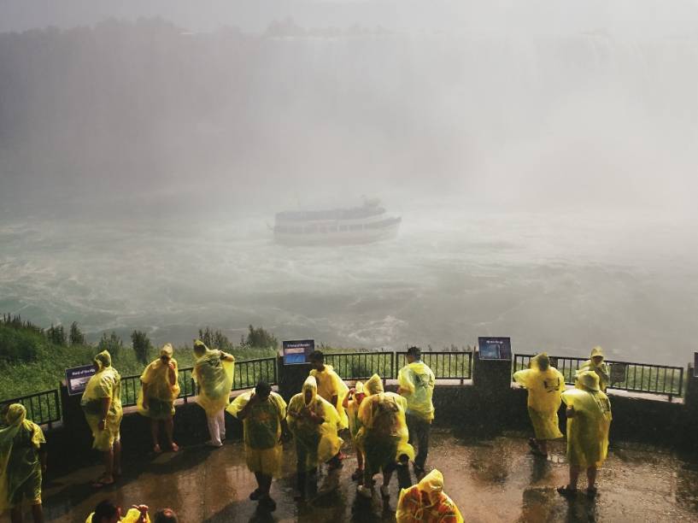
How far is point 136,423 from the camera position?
7.70 m

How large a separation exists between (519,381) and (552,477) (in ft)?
3.51

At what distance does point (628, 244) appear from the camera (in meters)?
67.1

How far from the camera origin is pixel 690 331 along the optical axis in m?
38.3

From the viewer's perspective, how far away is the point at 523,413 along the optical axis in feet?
27.5

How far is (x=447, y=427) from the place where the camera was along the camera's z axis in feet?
27.5

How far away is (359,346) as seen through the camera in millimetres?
35188

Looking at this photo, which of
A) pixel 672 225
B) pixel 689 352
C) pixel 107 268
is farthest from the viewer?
pixel 672 225

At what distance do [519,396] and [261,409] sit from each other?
384 centimetres

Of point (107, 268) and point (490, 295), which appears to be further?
point (107, 268)

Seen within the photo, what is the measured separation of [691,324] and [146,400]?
39839mm

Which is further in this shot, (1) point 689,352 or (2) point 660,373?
(1) point 689,352

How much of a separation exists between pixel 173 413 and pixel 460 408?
12.1 ft

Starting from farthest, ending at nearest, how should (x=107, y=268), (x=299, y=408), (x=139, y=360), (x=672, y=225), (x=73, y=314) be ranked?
(x=672, y=225) > (x=107, y=268) > (x=73, y=314) > (x=139, y=360) > (x=299, y=408)

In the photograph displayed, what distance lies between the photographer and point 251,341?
20.7 m

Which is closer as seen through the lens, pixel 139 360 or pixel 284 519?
pixel 284 519

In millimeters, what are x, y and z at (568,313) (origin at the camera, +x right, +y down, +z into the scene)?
(14058, 3309, 41156)

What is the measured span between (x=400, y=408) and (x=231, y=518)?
199 cm

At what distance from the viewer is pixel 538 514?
20.6 ft

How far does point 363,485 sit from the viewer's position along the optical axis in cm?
664

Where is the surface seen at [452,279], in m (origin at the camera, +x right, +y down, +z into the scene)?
(8.41, 1.43, 52.31)

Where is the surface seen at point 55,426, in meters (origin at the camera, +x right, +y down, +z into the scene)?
(-3.37, 1.89, 7.37)

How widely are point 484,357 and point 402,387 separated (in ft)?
6.69
